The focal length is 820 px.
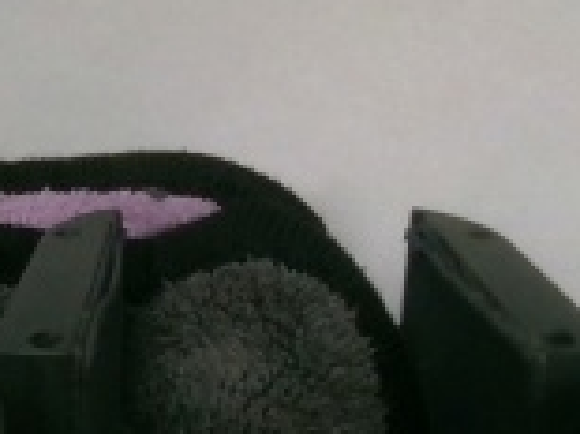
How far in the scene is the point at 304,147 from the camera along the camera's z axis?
13.4cm

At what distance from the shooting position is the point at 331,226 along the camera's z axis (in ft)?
0.424

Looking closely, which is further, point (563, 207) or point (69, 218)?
point (563, 207)

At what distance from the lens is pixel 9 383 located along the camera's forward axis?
2.64 inches

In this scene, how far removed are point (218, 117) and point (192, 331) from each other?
4.9cm

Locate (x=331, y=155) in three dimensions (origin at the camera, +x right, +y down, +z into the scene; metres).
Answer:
(0.006, -0.010, 0.134)

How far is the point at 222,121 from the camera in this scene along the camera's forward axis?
134 mm

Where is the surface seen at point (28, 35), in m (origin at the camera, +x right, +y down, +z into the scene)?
(-0.045, -0.031, 0.135)

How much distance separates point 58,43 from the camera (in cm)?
13.5

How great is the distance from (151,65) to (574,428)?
9.0 cm

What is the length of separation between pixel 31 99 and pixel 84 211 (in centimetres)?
3.8

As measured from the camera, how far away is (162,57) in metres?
0.137

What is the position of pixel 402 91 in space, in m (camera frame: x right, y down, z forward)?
(0.018, -0.021, 0.141)

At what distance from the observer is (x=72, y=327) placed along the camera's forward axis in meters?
0.071

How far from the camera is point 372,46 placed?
144 millimetres

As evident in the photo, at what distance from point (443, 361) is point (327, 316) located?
0.015m

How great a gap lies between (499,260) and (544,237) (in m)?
0.048

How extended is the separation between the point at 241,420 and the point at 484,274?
1.19 inches

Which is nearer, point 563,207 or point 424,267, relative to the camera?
point 424,267

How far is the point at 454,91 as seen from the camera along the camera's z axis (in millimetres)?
142

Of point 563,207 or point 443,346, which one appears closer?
point 443,346
